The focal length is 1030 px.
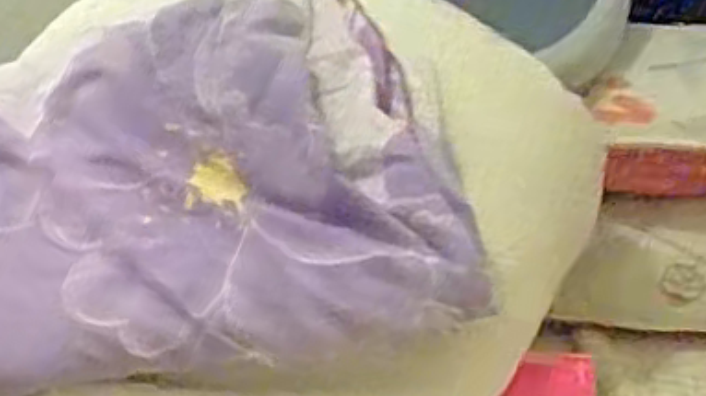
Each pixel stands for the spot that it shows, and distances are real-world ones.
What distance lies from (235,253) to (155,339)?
7.3 cm

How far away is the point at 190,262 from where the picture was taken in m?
0.630

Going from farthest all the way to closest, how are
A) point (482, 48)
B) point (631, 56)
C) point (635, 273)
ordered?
point (631, 56), point (635, 273), point (482, 48)

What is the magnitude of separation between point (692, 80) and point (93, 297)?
535 mm

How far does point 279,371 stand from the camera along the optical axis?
60.9cm

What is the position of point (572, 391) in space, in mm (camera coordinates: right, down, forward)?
(146, 129, 717)

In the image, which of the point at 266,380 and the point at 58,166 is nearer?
the point at 266,380

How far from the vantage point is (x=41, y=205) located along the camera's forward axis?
25.90 inches

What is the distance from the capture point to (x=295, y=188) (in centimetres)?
66.5

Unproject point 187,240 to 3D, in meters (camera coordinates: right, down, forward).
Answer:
(-0.104, 0.027, 0.642)

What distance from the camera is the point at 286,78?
685 millimetres

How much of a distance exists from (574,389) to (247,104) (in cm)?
29.2

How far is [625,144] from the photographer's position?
0.820 metres

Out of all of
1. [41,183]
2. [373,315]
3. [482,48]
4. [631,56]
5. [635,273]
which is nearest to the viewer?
[373,315]

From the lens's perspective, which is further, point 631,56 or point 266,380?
point 631,56

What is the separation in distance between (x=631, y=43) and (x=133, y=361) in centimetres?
60.8

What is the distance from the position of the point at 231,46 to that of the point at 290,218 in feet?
0.442

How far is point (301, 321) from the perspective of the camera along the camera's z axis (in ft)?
1.996

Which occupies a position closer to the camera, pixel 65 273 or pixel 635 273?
pixel 65 273

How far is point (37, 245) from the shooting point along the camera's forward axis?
63.3cm

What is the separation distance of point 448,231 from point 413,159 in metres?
0.052

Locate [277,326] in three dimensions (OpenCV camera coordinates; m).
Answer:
(-0.045, 0.076, 0.607)

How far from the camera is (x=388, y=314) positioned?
60.8cm
